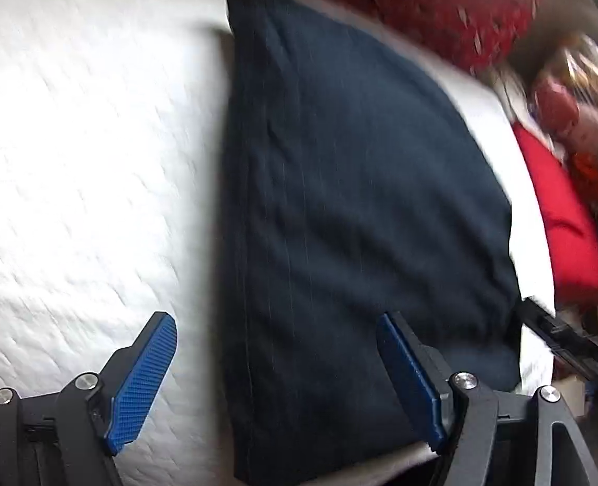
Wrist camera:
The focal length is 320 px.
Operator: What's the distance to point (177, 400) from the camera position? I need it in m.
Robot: Somewhere near 0.147 m.
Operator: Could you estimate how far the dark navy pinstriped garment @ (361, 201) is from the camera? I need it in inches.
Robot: Around 6.8 in.
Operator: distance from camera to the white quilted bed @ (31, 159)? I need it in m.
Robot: About 0.153 m.
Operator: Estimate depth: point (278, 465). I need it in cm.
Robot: It's roughly 12.5 cm from the lens.
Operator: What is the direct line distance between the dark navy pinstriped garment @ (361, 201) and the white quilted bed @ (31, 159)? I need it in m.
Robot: Estimated: 0.212 m.
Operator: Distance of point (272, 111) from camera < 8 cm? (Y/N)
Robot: N
